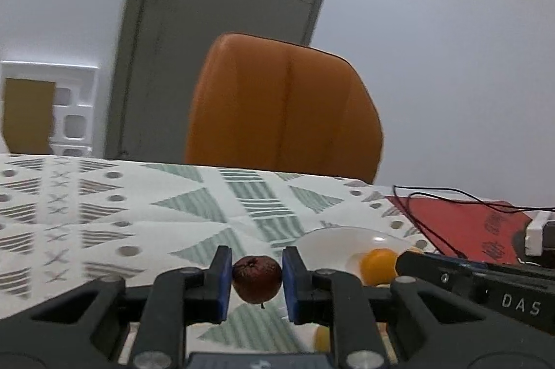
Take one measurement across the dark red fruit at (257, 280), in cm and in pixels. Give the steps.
Physical size: about 1.9 cm
Edges: (257, 255), (257, 304)
Size in the image = 304 - 255 = 49 px
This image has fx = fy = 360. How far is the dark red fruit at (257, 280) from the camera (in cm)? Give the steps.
Depth = focal length * physical size / size in the image = 360 * 1.9 / 49 = 14.0 cm
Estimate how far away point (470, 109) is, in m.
0.906
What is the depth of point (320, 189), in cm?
51.0
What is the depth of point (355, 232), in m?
0.357
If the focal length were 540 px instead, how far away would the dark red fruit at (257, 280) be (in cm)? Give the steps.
Depth = focal length * physical size / size in the image = 540 * 1.9 / 49 = 20.9 cm
